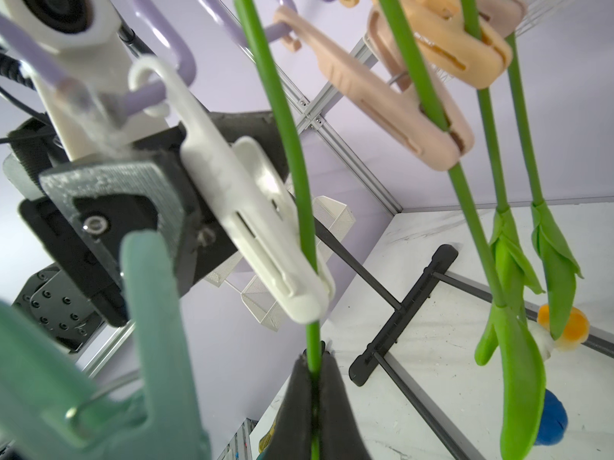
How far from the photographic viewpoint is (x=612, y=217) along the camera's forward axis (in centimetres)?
34.3

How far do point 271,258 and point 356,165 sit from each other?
29.40 inches

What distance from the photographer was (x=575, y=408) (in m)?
0.265

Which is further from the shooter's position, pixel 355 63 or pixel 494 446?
pixel 494 446

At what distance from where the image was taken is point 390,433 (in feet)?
1.306

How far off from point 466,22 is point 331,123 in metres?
0.664

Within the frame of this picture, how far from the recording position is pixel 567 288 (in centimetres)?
18.5

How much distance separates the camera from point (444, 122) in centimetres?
9.2

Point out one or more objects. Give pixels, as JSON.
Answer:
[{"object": "white clothespin", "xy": [252, 222]}]

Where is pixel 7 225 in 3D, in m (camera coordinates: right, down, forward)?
(-0.639, -0.009, 0.566)

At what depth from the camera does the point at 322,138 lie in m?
0.759

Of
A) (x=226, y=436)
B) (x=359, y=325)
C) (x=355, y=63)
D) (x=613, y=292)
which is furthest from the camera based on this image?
(x=226, y=436)

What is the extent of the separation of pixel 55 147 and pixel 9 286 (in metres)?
0.653

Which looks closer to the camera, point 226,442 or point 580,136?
point 580,136

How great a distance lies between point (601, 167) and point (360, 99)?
478mm

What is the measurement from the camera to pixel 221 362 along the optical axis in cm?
70.6

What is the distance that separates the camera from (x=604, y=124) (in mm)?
316

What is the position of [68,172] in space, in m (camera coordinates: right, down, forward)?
(-0.078, -0.018, 0.086)
